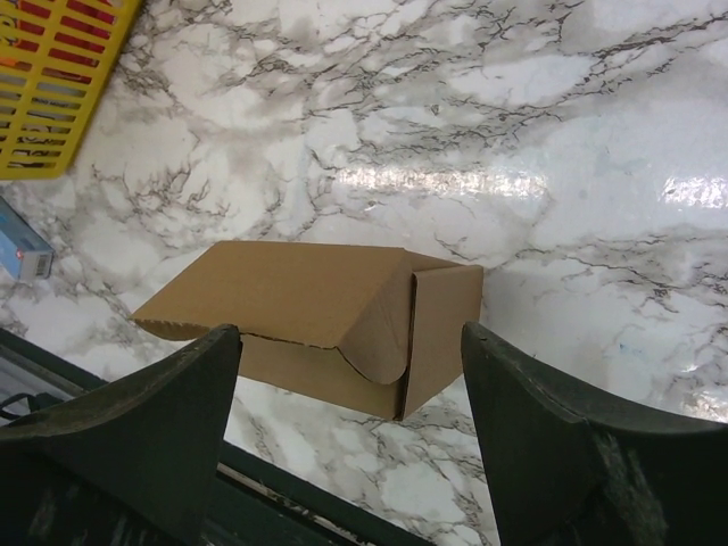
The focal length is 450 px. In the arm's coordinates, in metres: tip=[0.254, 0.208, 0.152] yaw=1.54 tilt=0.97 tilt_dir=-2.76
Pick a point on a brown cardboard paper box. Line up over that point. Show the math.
Brown cardboard paper box: pixel (349, 327)
Spot straight below the gripper: (348, 334)
Gap right in the image ≈ 0.005 m
Gap up in the image ≈ 0.003 m
Image right, in the arm's axes = (cos(yaw), sin(yaw)) = (cos(1.54), sin(1.54)) = (0.031, 1.000)
Image up, in the arm's axes = (-sin(yaw), cos(yaw)) = (-1.000, 0.031)
Move = gap right × image right + gap up × image up = 0.005 × (0.031, 1.000) + 0.003 × (-1.000, 0.031) = (-0.003, 0.005) m
Target = tip + move = (0.254, 0.208) + (-0.003, 0.005) = (0.251, 0.213) m
Length of the move = √((-0.003)² + 0.005²) = 0.006 m
Already lined up (within 0.02 m)? 0.006 < 0.02, so yes
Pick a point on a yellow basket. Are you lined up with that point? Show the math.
Yellow basket: pixel (59, 44)
Spot straight below the gripper: (348, 334)
Gap right in the image ≈ -0.324 m
Gap up in the image ≈ 0.209 m
Image right, in the arm's axes = (cos(yaw), sin(yaw)) = (cos(1.54), sin(1.54)) = (0.031, 1.000)
Image up, in the arm's axes = (-sin(yaw), cos(yaw)) = (-1.000, 0.031)
Move = gap right × image right + gap up × image up = -0.324 × (0.031, 1.000) + 0.209 × (-1.000, 0.031) = (-0.219, -0.318) m
Target = tip + move = (0.254, 0.208) + (-0.219, -0.318) = (0.035, -0.110) m
Length of the move = √((-0.219)² + (-0.318)²) = 0.386 m
Lined up (within 0.02 m)? 0.386 ≥ 0.02, so no
